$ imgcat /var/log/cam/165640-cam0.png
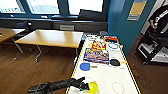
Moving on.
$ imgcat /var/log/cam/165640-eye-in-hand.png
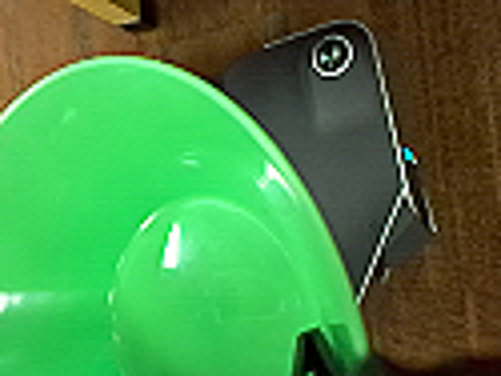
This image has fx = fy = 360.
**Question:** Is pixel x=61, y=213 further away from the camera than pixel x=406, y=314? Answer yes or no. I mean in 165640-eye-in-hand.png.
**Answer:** No.

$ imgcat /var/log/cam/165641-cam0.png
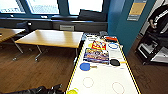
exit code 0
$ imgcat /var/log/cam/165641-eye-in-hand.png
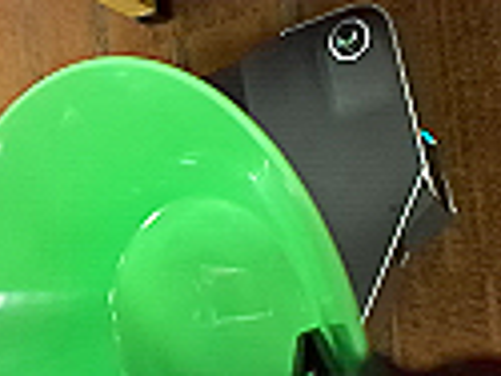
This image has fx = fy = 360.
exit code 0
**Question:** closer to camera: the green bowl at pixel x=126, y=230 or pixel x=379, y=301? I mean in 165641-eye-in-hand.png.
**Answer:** green bowl at pixel x=126, y=230

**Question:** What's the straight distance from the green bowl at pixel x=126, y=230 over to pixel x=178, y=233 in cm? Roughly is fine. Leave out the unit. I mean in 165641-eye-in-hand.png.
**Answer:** 3

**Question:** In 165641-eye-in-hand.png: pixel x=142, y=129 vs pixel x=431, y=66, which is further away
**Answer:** pixel x=431, y=66

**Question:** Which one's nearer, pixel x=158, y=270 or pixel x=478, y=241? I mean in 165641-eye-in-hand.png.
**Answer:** pixel x=158, y=270

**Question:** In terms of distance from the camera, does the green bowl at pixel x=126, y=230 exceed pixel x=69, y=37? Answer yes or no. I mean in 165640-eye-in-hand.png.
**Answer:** No.

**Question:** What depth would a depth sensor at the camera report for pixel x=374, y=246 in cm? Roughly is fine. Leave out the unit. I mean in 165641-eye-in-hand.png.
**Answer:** 43

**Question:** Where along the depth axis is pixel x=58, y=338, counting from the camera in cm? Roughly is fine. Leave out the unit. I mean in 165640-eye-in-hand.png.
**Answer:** 19

